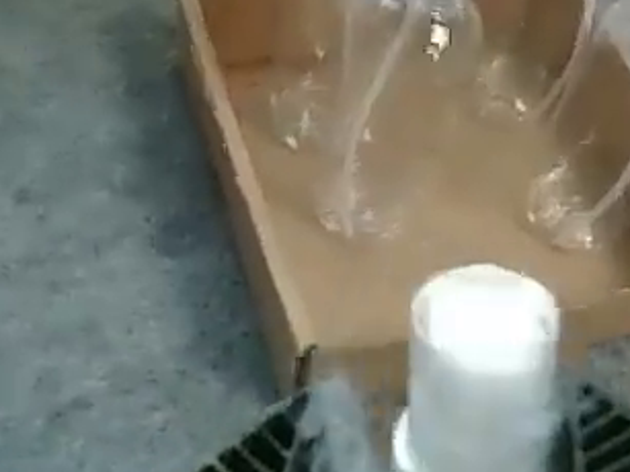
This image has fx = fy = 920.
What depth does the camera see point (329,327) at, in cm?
About 33.0 cm.

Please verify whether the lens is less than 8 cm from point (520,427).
Nope.

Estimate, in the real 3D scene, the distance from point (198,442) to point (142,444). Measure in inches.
About 0.7 in.

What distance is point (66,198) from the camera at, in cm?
About 35.0 cm.

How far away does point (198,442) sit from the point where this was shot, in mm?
About 293 mm.

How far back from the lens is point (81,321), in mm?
About 318 mm.

